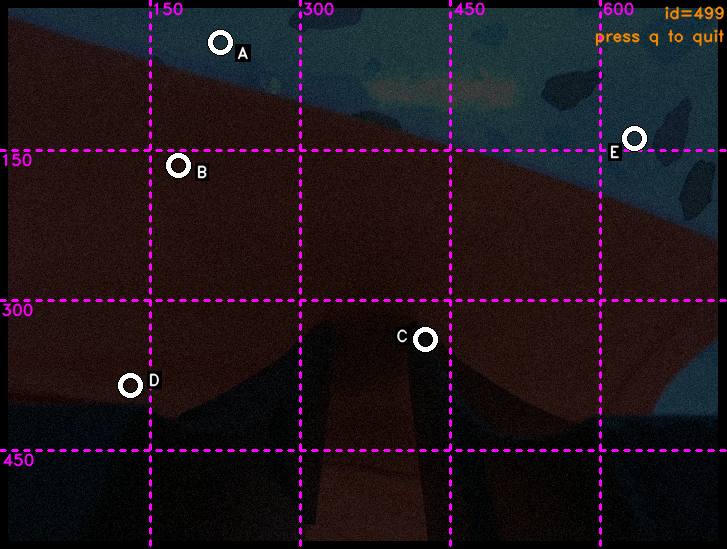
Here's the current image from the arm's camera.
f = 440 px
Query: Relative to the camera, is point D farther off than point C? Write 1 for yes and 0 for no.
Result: 1
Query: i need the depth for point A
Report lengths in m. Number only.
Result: 0.120
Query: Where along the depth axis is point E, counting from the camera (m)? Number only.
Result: 0.142
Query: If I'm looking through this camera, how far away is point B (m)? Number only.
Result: 0.139
